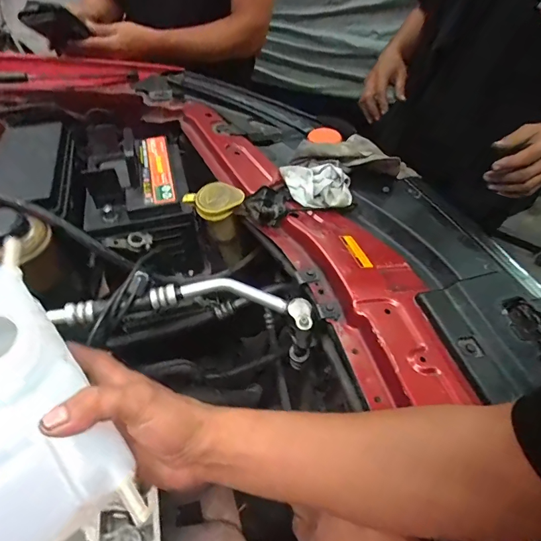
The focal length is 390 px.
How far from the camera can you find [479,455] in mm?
274

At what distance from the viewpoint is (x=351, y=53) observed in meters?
1.60

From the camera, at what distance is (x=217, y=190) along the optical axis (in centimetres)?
56.6

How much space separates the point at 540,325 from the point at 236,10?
0.96 meters

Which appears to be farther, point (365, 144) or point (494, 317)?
point (365, 144)

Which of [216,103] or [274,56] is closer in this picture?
[216,103]

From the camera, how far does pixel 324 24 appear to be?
4.771 ft

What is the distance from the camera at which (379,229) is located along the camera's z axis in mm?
615

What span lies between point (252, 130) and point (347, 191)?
0.25 meters

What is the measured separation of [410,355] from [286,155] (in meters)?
0.46

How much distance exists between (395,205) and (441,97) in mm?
591

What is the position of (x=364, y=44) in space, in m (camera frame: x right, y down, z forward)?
(0.371, -0.890, 1.528)

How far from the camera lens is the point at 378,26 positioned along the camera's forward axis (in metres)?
1.41

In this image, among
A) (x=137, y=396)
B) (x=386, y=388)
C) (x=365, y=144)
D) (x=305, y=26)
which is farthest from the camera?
(x=305, y=26)

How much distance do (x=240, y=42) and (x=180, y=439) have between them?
1072 millimetres

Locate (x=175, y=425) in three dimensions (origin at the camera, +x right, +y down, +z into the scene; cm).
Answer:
(-6.6, 10.8, 27.1)

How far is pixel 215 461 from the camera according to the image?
11.04 inches

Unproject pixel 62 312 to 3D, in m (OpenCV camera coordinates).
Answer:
(-0.270, 0.055, 0.505)

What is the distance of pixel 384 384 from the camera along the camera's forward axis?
418mm

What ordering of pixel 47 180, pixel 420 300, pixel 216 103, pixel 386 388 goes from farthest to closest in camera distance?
pixel 216 103, pixel 47 180, pixel 420 300, pixel 386 388

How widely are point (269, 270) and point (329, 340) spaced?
24.9 cm

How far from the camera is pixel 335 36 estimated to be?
1.51 metres

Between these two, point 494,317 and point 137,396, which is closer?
point 137,396
